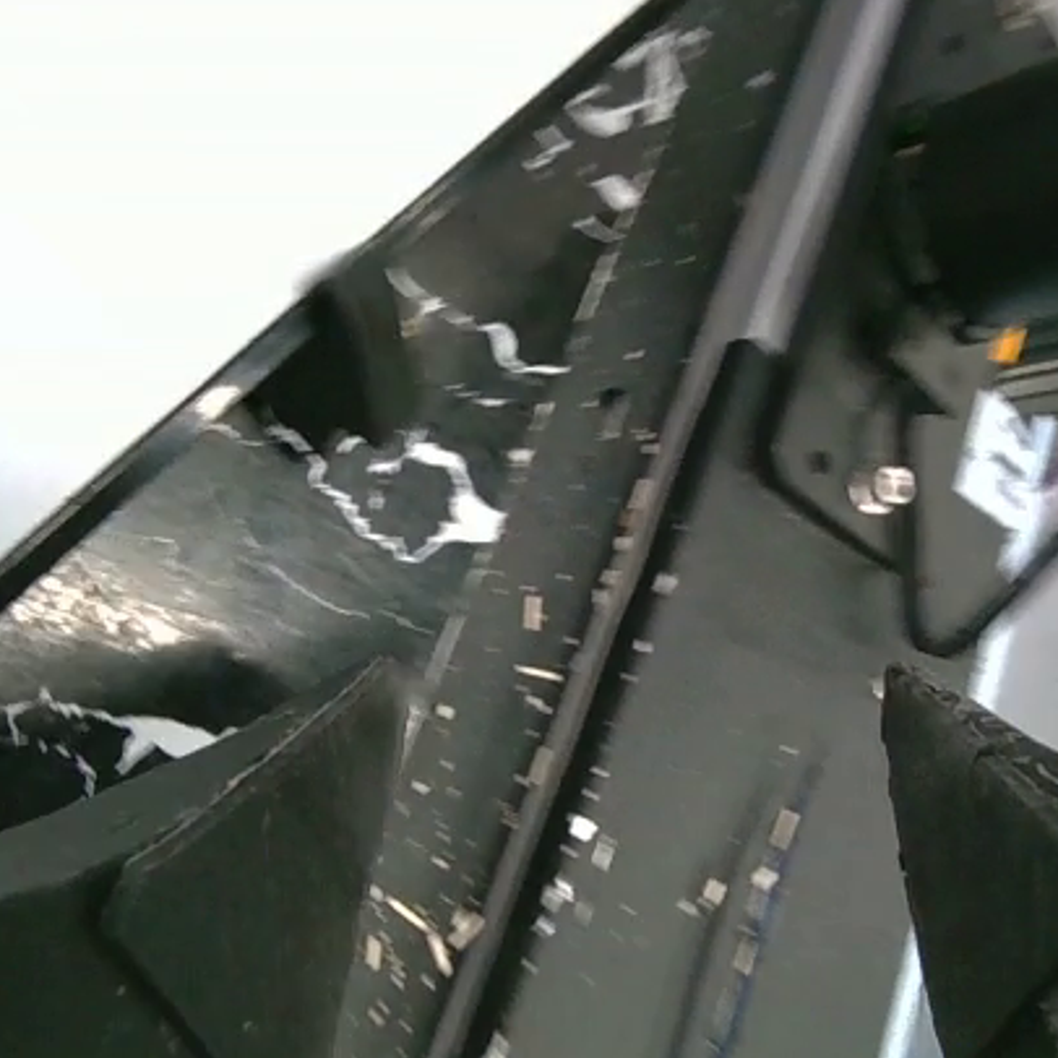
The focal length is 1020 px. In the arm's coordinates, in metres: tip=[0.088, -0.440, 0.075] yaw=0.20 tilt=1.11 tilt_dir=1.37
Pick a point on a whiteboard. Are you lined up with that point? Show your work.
Whiteboard: pixel (27, 314)
Going straight down, the gripper lands at: (433, 679)
Offset right in the image ≈ -0.073 m
Offset up in the image ≈ 0.056 m
Image right, in the arm's axes = (cos(yaw), sin(yaw)) = (cos(0.20), sin(0.20)) = (0.980, 0.199)
Image up, in the arm's axes = (-sin(yaw), cos(yaw)) = (-0.199, 0.980)
Move = offset right × image right + offset up × image up = -0.073 × (0.980, 0.199) + 0.056 × (-0.199, 0.980) = (-0.083, 0.040) m
Goal = tip + move = (0.088, -0.440) + (-0.083, 0.040) = (0.005, -0.400) m
Distance to move = √((-0.083)² + 0.040²) = 0.092 m
Lined up (within 0.02 m)? 0.092 ≥ 0.02, so no
